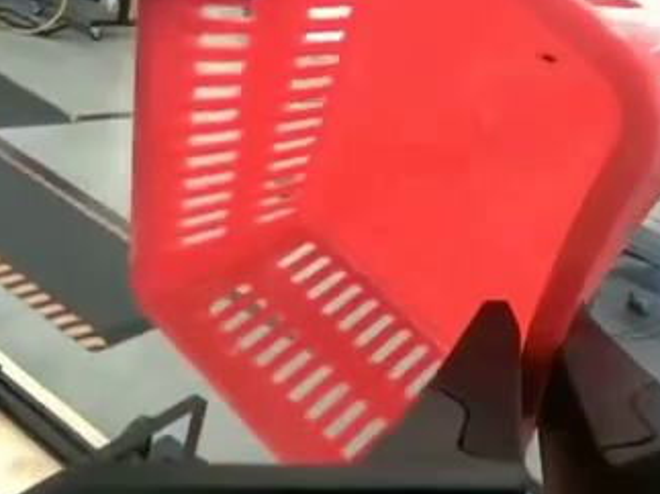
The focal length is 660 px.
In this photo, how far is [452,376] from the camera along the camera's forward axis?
0.076 meters

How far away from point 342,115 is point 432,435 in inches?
5.48

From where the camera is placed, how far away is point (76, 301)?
2281 millimetres

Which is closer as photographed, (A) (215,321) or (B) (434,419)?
(B) (434,419)

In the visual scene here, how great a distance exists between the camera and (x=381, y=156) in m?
0.188

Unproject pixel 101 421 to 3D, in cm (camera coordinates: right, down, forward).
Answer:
(-57.4, 44.7, 185.9)

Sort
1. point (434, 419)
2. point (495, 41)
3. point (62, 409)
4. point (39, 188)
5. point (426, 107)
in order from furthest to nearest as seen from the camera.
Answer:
point (39, 188) > point (62, 409) > point (426, 107) > point (495, 41) > point (434, 419)

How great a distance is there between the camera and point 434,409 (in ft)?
0.224

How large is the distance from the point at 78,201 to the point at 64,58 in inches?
73.30

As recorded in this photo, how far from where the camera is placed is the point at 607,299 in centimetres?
311.3

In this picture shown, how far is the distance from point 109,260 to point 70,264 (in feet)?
0.427

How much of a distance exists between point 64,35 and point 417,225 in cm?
509.1

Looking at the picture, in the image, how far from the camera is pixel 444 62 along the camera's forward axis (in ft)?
0.532

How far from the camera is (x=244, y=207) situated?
201 mm

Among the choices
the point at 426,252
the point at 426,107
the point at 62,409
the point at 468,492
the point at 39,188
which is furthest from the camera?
the point at 39,188

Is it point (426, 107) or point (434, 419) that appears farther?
point (426, 107)

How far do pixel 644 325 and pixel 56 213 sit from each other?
2582 mm

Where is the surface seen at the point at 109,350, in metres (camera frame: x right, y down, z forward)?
(-0.634, 0.302, 2.120)

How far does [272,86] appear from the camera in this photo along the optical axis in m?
0.179

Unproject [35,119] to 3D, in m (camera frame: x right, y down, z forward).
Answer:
(-1.366, -0.611, 3.406)

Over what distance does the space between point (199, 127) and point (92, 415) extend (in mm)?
1853

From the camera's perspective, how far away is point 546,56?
5.68 inches
